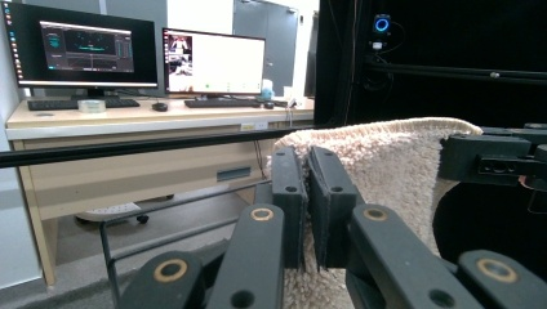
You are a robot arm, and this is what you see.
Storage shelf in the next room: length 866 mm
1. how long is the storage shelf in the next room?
The storage shelf in the next room is 866 mm long.
2. The spot at <467, 125> and the wooden desk @ <129, 121>: which of them is farther from the lens?
wooden desk @ <129, 121>
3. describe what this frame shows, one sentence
A dark gripper is in front of a beige cloth hanging over a rail, with a desk holding two monitors in the background.
4. Would you say the spot at <278, 46> lies more than 80 inches from where the camera is? (Y/N)
Y
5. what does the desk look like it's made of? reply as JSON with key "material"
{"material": "wood or wood laminate"}
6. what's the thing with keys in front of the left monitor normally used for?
It's a keyboard, used for typing input into a computer.
7. Who's closer to the camera, the spot at <530, 58> or the spot at <115, 26>?
spot at <530, 58>
